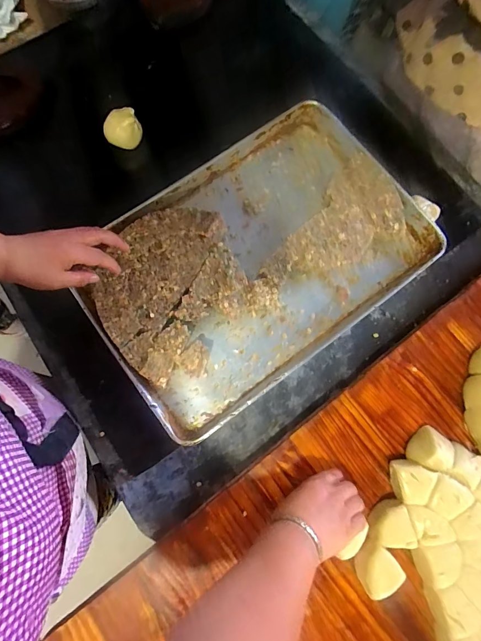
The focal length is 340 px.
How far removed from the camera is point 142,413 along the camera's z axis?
59.2cm

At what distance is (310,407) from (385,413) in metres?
0.12

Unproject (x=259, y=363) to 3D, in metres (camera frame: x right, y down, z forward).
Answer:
(0.033, 0.077, 0.608)

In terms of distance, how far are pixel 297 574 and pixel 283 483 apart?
175 millimetres

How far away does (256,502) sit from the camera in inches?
20.42

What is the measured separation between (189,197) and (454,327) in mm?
545

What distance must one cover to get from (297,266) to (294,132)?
0.30 meters

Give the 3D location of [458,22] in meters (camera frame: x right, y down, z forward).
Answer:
(0.356, -0.490, 0.585)

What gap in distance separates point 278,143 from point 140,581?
81.3 cm

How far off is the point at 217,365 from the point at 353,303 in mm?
280

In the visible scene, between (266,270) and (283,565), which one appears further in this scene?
(266,270)

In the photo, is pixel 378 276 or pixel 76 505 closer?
pixel 76 505

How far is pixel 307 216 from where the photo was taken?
657 mm

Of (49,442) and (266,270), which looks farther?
(266,270)

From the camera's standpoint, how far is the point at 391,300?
0.68m

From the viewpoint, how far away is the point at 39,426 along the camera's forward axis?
36.3 centimetres

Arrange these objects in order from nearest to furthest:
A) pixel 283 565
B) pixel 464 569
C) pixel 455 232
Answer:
pixel 283 565 → pixel 464 569 → pixel 455 232

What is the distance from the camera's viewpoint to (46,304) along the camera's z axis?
0.78 meters

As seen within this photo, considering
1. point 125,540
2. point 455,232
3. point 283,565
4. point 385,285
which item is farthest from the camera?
point 125,540

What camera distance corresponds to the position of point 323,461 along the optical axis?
1.802 feet

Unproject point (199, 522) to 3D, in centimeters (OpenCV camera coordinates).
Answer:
(-6.3, 30.6, 51.0)

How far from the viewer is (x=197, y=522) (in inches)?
20.08

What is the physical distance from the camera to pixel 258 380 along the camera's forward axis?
59.9 centimetres
